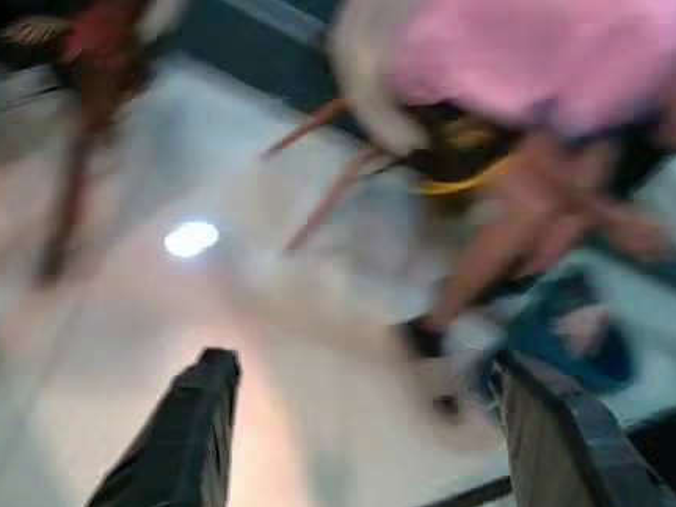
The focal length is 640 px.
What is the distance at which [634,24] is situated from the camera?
1.025m

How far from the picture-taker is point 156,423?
0.080 metres

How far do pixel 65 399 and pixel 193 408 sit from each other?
0.946m

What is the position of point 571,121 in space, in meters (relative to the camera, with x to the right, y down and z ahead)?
(0.383, -0.216, 1.072)

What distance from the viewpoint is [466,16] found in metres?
1.141

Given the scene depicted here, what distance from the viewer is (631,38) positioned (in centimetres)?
102.8

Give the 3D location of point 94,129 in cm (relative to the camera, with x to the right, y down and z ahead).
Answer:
(-34.6, -17.6, 88.9)

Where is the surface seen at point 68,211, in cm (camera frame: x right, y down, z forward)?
(-41.1, -6.5, 94.5)

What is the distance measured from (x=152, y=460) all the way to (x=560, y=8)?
3.748ft

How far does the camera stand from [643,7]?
39.99 inches

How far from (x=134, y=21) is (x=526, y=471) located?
2.859ft

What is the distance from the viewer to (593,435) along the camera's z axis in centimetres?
8.0

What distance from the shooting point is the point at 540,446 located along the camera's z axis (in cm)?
8.8

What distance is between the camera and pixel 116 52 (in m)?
0.848

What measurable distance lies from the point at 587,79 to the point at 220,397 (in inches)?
43.34

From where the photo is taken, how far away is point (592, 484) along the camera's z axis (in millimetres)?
73

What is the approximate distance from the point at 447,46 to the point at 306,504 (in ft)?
2.658
